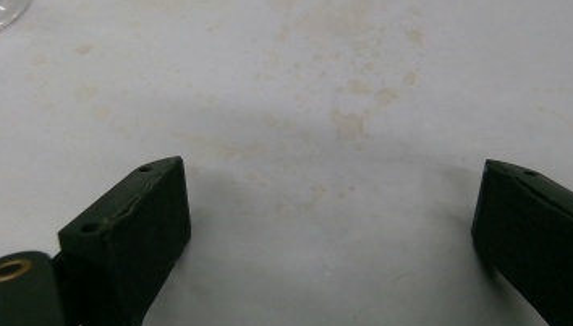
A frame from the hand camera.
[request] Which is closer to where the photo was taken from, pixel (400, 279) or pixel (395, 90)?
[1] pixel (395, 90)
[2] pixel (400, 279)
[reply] 2
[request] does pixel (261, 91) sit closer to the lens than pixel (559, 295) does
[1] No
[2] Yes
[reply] 1
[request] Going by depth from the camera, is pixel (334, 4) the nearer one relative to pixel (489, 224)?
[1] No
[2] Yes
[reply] 1
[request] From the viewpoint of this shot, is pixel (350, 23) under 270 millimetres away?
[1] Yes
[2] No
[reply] 1
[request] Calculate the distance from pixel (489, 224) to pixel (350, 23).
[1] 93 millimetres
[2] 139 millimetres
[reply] 1
